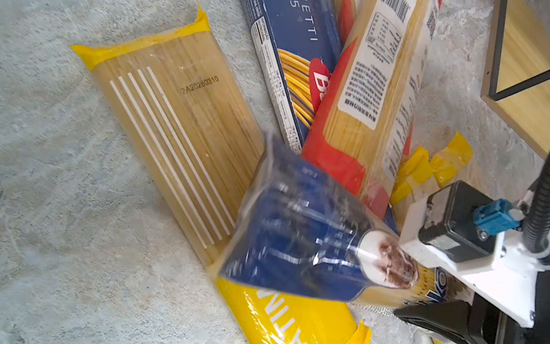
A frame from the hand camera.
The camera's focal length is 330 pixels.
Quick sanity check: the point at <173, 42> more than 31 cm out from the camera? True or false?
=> False.
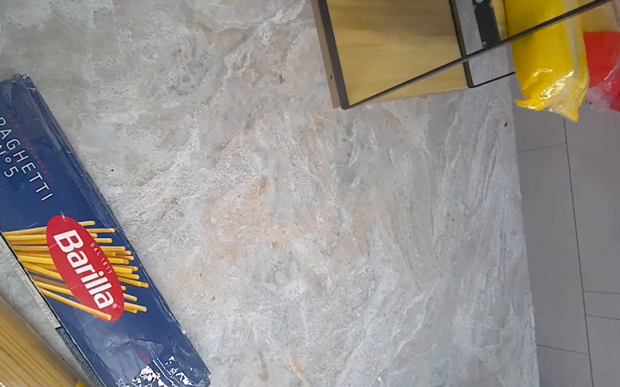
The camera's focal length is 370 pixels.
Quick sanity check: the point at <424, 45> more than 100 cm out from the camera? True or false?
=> False.
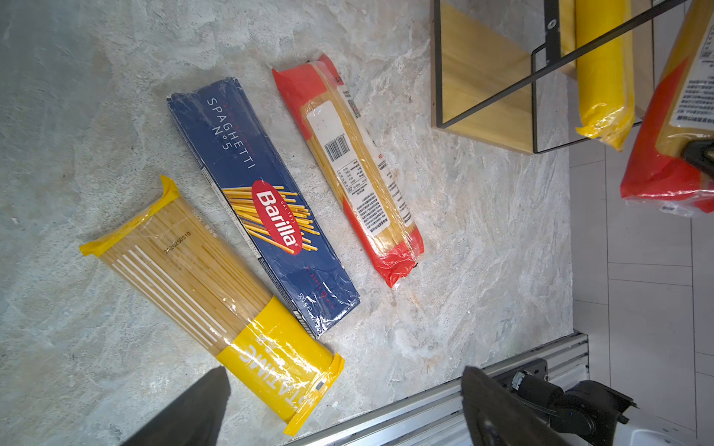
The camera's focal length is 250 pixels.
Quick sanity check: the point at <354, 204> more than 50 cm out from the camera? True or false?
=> False.
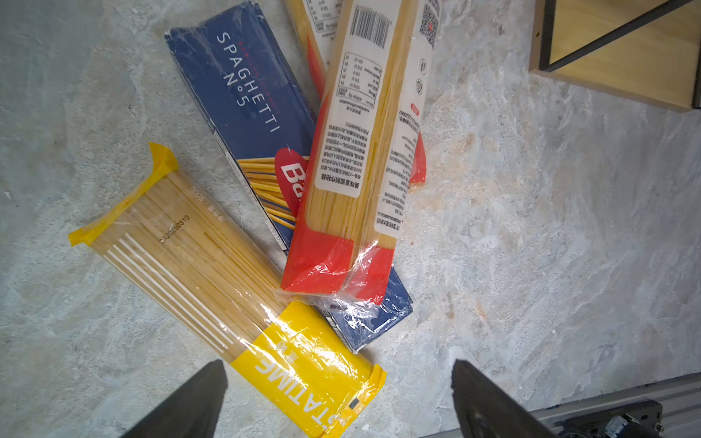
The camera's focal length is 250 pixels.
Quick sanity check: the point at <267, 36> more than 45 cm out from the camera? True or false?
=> False.
